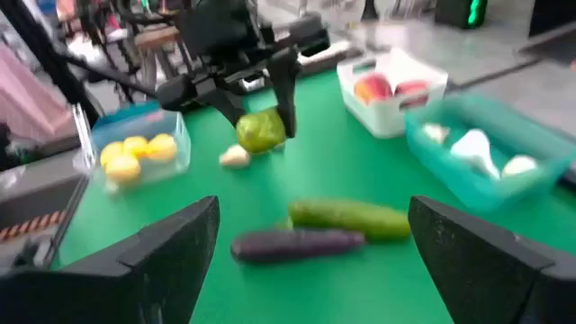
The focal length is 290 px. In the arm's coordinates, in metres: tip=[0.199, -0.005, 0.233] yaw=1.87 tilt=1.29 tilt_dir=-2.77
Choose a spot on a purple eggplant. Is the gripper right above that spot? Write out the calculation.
Purple eggplant: at (297, 243)
Spot straight below the gripper: below the image
Gap right in the image: about -0.053 m
Gap up in the image: about 0.157 m
Image right, in the arm's axes = (cos(yaw), sin(yaw)) = (cos(1.87), sin(1.87)) = (-0.295, 0.956)
Image up, in the arm's axes = (-sin(yaw), cos(yaw)) = (-0.956, -0.295)
Move = gap right * image right + gap up * image up = -0.053 * (-0.295, 0.956) + 0.157 * (-0.956, -0.295) = (-0.134, -0.097) m
Target = tip + move = (0.199, -0.005) + (-0.134, -0.097) = (0.065, -0.102) m
Length of the move = sqrt((-0.134)^2 + (-0.097)^2) = 0.165 m
Lined up (within 0.02 m)? 0.165 >= 0.02, so no
